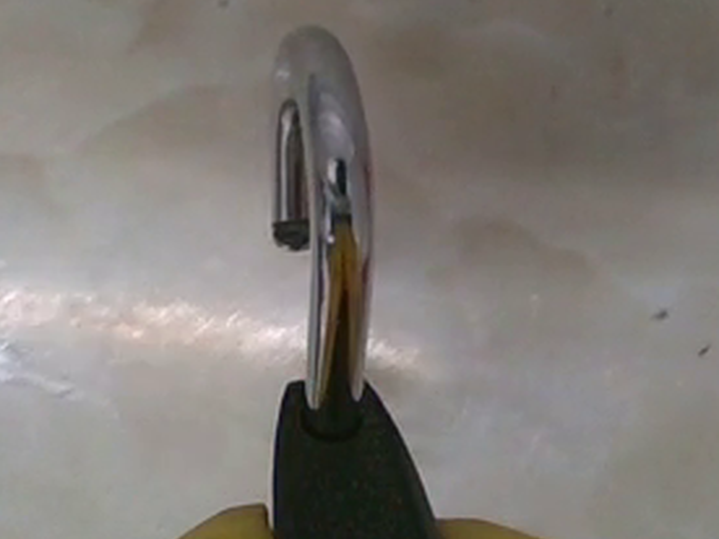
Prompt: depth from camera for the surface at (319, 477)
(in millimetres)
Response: Roughly 84 millimetres.

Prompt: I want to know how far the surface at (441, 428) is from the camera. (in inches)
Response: About 5.6 inches.

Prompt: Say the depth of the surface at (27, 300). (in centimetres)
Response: I'd estimate 13.4 centimetres.

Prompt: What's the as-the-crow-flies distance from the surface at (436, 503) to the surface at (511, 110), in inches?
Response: About 2.3 inches apart.

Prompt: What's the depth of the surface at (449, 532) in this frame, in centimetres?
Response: I'd estimate 9.0 centimetres.

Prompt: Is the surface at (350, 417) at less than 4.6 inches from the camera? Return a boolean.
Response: True

